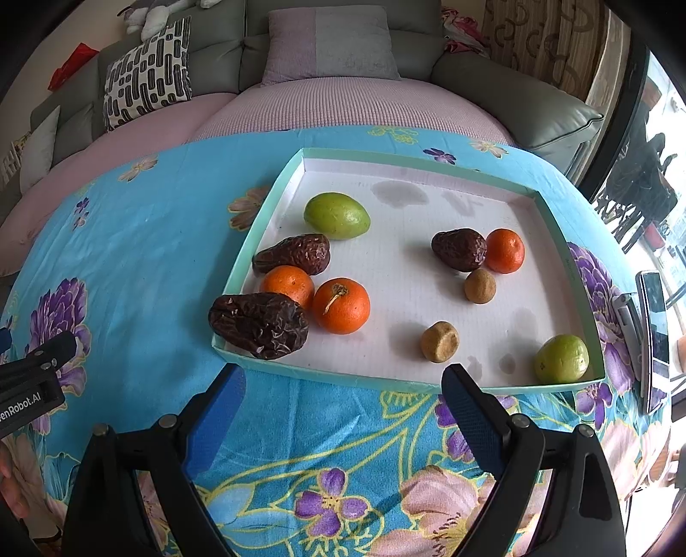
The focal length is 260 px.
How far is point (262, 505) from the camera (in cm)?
11.2
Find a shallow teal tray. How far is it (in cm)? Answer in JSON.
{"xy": [266, 205], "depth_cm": 20.9}
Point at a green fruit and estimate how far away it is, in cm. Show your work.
Pixel: (337, 215)
Opposite edges: (309, 200), (365, 233)
Apparent size = √((365 - 309)² + (233 - 200)²) = 65 px
Actual size ≈ 5.2 cm
Depth = focal length × actual size / apparent size = 260 × 5.2 / 65 = 20.8 cm
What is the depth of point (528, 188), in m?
0.24
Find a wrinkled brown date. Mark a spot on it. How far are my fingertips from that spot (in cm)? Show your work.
Where the fingertips would meet: pixel (343, 367), depth ≈ 12.9 cm
Wrinkled brown date: pixel (259, 323), depth ≈ 13.0 cm
Ahead = object depth - fingertip depth = 13.0 - 12.9 = 0.1 cm
Right of the fingertips ≈ -4.3 cm
Down from the fingertips ≈ -2.2 cm
Distance = √(ahead² + right² + down²) = √(0.1² + (-4.3)² + (-2.2)²) = 4.8 cm
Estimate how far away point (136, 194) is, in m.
0.28
